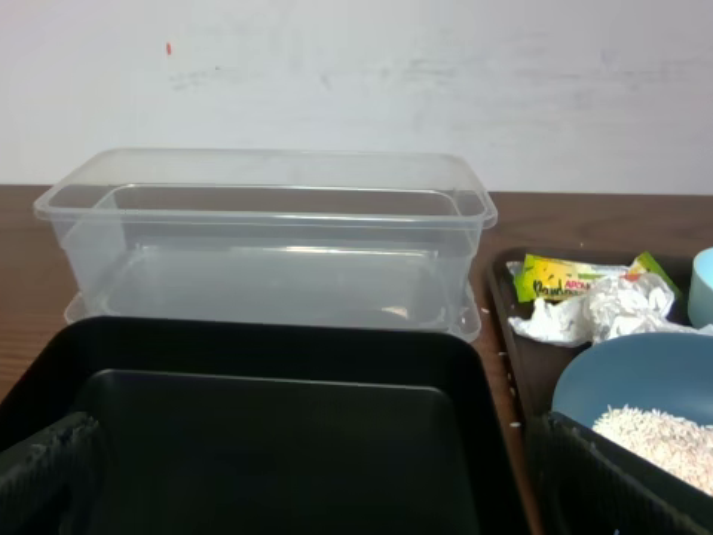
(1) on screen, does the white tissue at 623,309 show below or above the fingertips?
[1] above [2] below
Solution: [1]
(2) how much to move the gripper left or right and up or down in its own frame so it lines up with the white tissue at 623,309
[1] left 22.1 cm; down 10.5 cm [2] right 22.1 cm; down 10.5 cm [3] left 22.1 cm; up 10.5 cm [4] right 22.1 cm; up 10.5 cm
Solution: [2]
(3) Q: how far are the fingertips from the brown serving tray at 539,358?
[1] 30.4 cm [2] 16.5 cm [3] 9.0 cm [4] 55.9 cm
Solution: [1]
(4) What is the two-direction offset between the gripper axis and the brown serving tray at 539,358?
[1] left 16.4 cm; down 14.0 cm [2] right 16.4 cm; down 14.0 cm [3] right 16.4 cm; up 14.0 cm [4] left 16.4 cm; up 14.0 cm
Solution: [2]
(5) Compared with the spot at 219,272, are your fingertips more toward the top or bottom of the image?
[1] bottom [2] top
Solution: [1]
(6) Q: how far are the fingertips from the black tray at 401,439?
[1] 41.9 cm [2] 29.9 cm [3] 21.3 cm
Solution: [3]
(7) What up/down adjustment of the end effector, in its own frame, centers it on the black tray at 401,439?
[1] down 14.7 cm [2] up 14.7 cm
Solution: [1]
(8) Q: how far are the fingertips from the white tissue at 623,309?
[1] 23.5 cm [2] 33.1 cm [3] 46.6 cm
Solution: [2]
